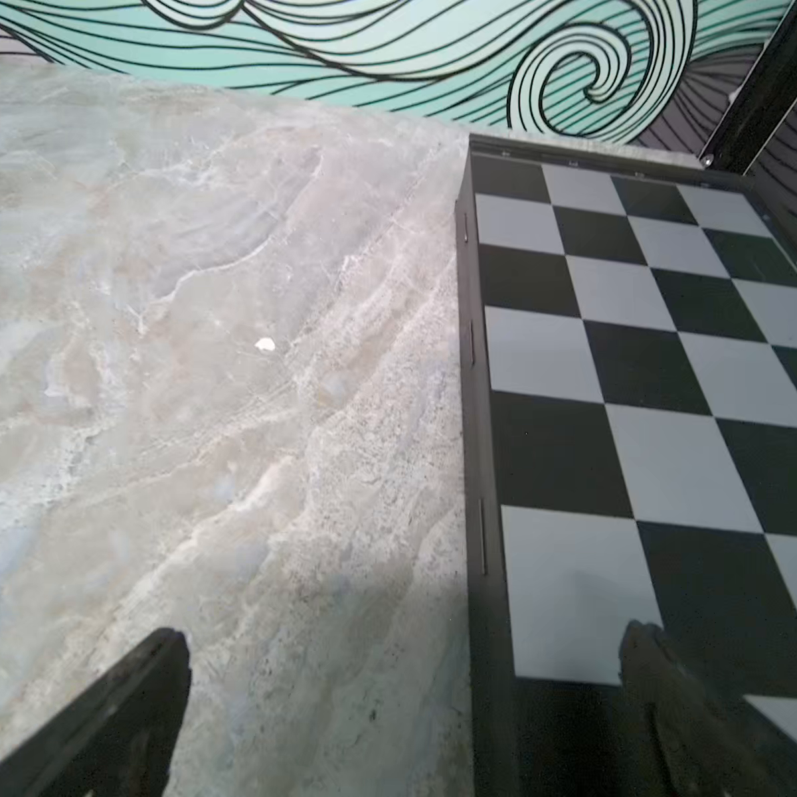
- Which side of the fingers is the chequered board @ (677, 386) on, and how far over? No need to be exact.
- The left-right offset of the chequered board @ (677, 386) with respect to the end effector is 0.10 meters to the right.
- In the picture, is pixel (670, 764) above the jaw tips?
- No.
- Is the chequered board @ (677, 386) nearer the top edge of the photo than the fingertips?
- Yes.
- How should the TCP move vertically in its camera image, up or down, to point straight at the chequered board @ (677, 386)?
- In this camera frame, the fingers aim at the chequered board @ (677, 386) once they move up.
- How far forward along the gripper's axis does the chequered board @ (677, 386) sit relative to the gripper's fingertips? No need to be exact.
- For the fingertips to be even with the chequered board @ (677, 386), the arm must advance 0.08 meters.
